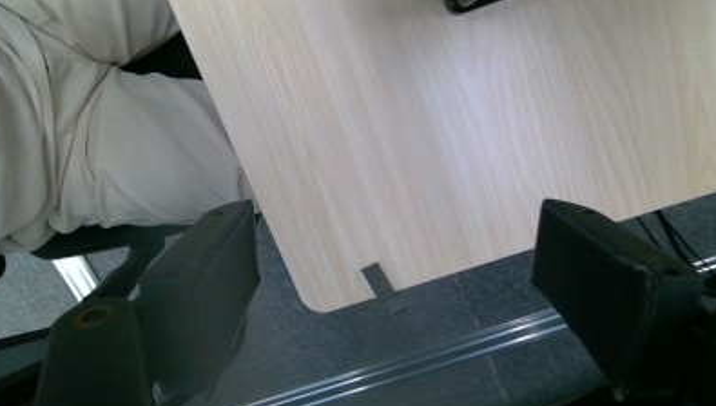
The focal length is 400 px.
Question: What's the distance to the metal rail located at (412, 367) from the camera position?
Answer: 1270mm.

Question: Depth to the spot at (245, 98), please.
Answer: 377mm.

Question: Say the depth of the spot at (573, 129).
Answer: 373mm.

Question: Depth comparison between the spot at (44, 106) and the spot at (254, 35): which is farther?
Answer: The spot at (44, 106).

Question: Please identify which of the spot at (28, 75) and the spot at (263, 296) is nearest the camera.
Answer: The spot at (28, 75).

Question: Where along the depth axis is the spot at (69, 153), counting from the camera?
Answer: 471mm.

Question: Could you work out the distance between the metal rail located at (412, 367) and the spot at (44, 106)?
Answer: 1172mm.

